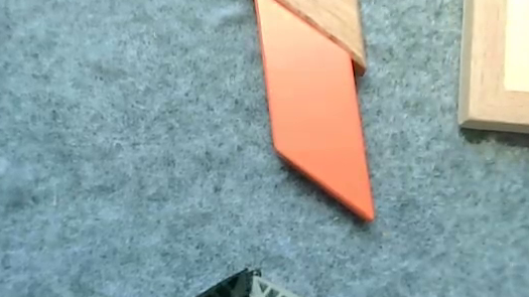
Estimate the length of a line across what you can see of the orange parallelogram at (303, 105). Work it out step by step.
True span ~ 2.5 cm
Edge pixels: (269, 111), (356, 98)
Span in the image = sqrt((356 - 269)**2 + (111 - 98)**2) = 88 px
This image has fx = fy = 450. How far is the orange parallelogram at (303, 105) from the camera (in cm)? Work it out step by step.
Depth = focal length * true span / span in the image = 450 * 2.5 / 88 = 12.8 cm
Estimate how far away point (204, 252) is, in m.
0.135
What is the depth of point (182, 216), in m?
0.136
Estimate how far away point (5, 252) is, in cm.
13.5
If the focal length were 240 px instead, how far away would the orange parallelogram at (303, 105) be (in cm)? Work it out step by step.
Depth = focal length * true span / span in the image = 240 * 2.5 / 88 = 6.8 cm
